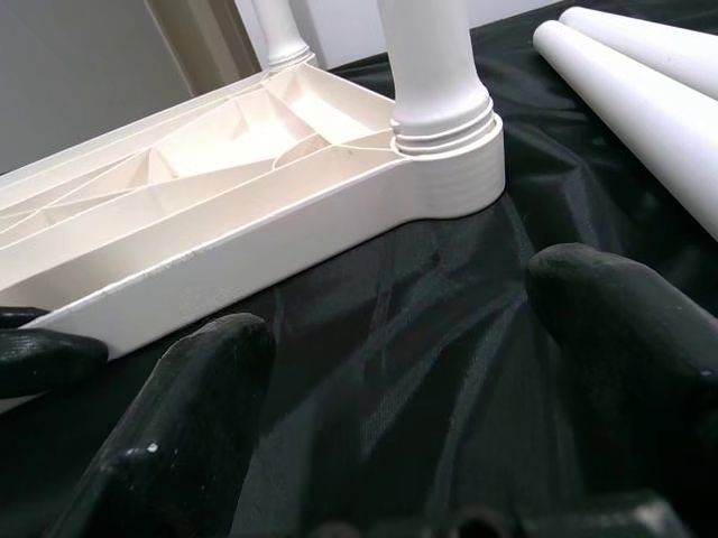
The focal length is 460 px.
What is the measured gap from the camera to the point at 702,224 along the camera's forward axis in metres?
0.154

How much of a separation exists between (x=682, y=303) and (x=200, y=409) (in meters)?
0.074

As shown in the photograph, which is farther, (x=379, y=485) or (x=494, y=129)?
(x=494, y=129)

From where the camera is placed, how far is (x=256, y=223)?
188 millimetres

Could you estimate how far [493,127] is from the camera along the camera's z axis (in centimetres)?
19.5

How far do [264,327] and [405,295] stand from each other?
3.22 inches

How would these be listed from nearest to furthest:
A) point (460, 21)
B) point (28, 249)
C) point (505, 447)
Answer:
point (505, 447)
point (460, 21)
point (28, 249)

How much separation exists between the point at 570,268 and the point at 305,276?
13.0 centimetres

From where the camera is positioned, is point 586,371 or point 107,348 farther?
point 107,348

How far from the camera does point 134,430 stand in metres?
0.062

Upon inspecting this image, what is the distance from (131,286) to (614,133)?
230 mm

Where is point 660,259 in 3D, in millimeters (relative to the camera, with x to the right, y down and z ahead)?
(101, -1, 151)

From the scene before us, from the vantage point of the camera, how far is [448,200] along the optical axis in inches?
7.94

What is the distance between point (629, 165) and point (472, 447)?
15.1 cm

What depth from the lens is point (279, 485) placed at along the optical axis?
0.125 meters

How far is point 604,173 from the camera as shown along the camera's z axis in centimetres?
20.0

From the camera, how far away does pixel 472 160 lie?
191mm

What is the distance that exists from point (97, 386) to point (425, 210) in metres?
0.157

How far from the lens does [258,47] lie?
1.664ft

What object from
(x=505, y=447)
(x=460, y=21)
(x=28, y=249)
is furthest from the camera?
(x=28, y=249)

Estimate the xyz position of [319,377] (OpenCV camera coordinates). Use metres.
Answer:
(-0.013, 0.038, 0.152)

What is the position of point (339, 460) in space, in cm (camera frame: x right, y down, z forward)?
(-0.6, 5.5, 12.7)

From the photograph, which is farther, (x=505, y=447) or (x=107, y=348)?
(x=107, y=348)
